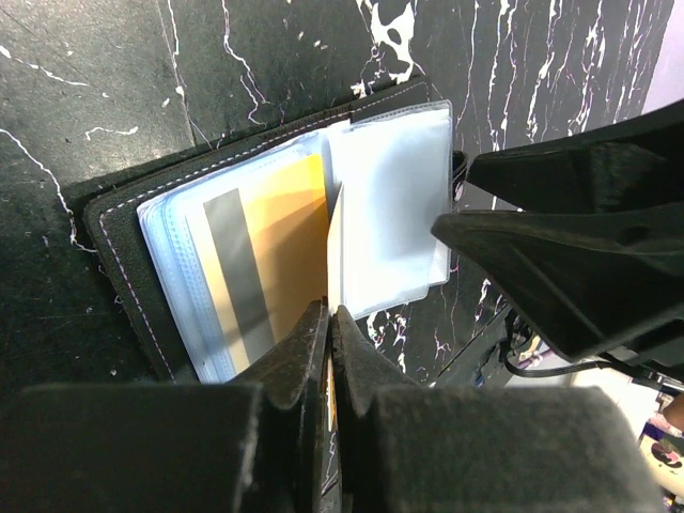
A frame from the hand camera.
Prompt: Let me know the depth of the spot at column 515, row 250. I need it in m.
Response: It's about 0.162 m away.

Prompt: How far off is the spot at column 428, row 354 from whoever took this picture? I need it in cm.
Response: Close to 29.7 cm.

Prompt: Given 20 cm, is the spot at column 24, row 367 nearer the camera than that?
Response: yes

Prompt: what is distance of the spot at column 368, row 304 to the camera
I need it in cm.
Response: That's 20.2 cm.

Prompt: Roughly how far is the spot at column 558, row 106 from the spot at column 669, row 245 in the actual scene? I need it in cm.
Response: Around 24.7 cm, point to point.

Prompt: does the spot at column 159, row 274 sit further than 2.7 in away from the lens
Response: yes

